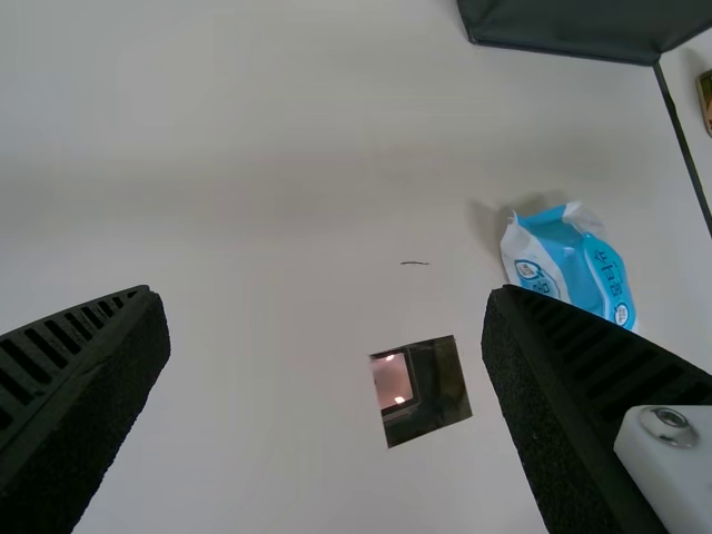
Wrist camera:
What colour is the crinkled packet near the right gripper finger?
The packet is blue and white.

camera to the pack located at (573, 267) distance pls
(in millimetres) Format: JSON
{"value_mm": 298}

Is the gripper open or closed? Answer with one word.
Open

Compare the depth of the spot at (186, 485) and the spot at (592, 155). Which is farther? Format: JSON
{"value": "spot at (592, 155)"}

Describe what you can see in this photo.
Two black gripper fingers reach in over a plain, pale surface. Between them lies a dark, shiny square that reflects light, and near the right finger there is a small crinkled packet with printed writing. Part of a dark object and a thin dark line show at the top right.

